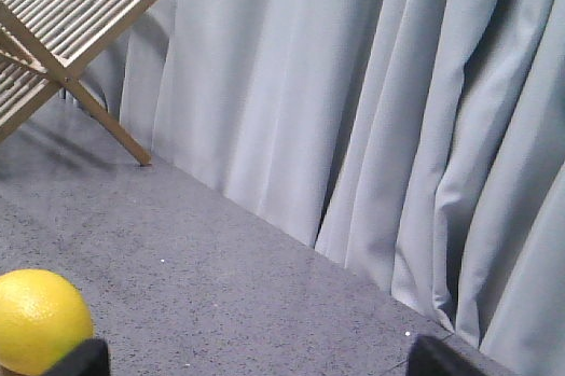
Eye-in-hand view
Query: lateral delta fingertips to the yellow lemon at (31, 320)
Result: Left by 5.6 in
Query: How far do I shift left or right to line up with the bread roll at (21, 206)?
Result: There isn't a bread roll in this view.
